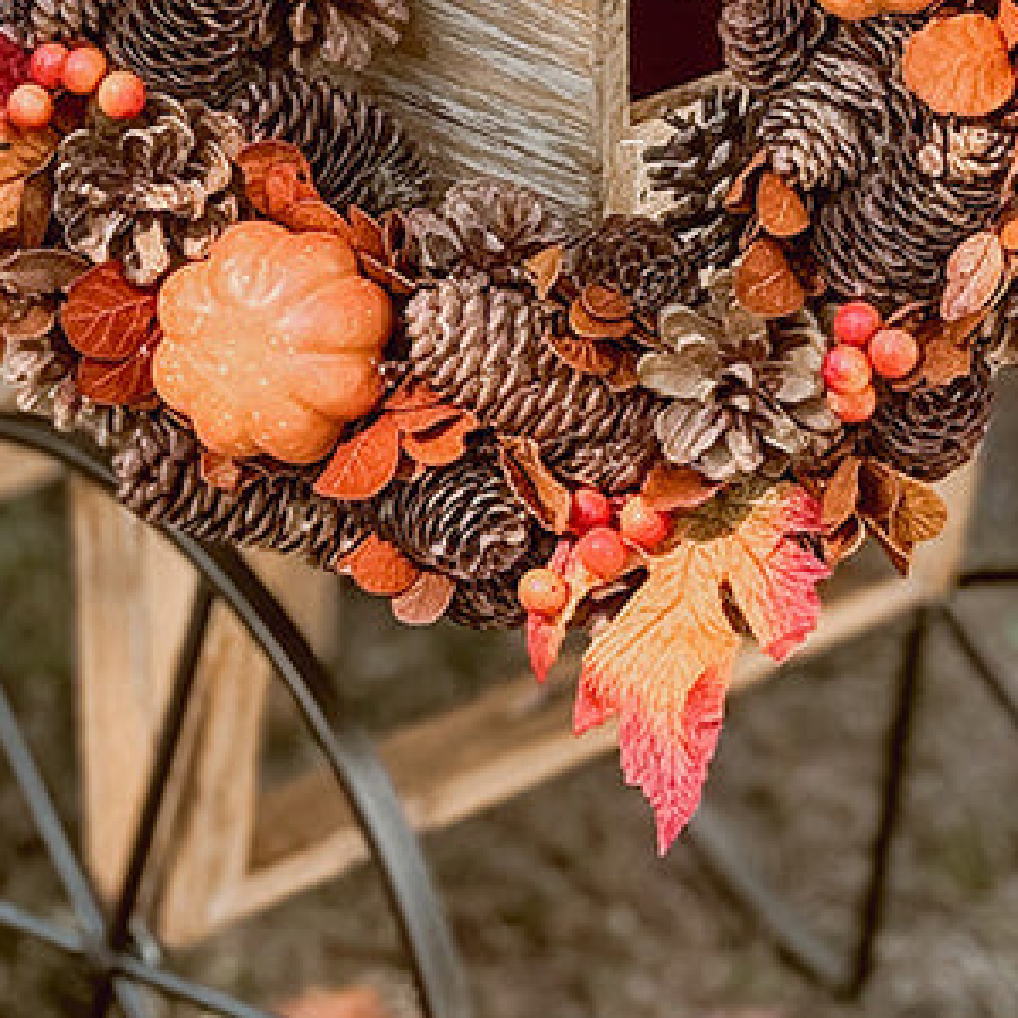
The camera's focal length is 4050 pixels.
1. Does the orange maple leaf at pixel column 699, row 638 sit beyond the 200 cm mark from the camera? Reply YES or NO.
NO
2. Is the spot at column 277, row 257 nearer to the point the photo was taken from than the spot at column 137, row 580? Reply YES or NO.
YES
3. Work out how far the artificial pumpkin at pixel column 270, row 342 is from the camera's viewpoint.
94.2 cm
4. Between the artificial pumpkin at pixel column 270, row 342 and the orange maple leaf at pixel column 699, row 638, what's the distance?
12.2 cm
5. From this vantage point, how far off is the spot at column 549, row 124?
100.8 cm
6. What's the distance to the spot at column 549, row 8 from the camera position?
99.3 cm
